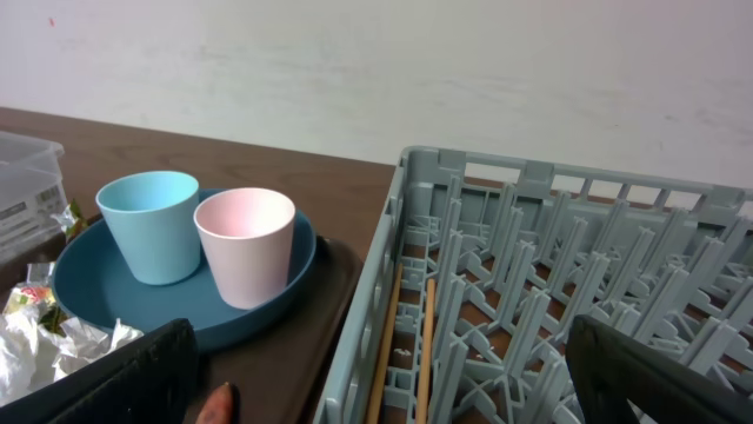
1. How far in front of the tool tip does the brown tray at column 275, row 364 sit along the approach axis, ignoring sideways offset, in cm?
About 13.5 centimeters.
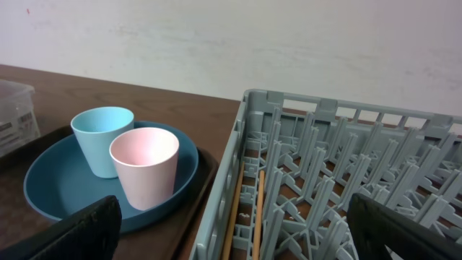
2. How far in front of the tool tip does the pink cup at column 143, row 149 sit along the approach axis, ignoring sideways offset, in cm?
About 18.9 centimeters.
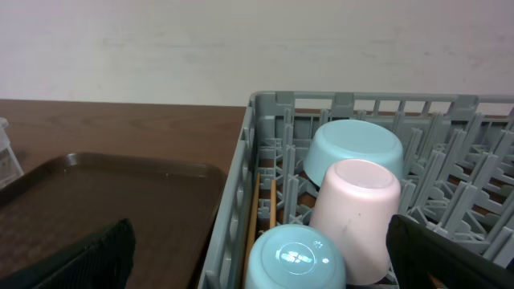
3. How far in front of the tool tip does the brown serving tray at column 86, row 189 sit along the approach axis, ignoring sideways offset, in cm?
About 23.3 centimeters.
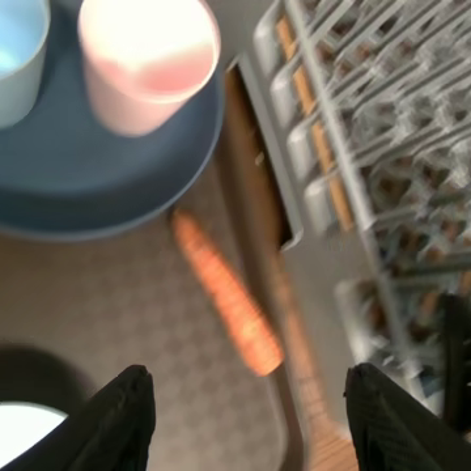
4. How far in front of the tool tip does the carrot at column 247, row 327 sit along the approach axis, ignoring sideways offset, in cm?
About 16.8 centimeters.
